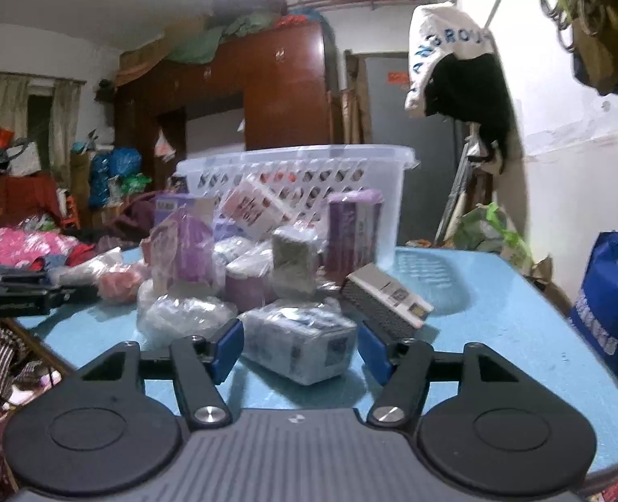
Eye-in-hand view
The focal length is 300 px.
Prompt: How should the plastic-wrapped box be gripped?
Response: Gently, by its sides

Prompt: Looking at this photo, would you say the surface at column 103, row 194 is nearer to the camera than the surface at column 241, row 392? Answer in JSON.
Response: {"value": false}

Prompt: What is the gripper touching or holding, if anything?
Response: Apparently nothing; a wrapped box is between its fingers

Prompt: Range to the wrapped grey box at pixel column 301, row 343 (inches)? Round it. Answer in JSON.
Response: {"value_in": 5}

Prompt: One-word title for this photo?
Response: Clutter

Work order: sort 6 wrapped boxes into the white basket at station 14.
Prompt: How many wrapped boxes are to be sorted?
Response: The work order calls for 6 wrapped boxes.

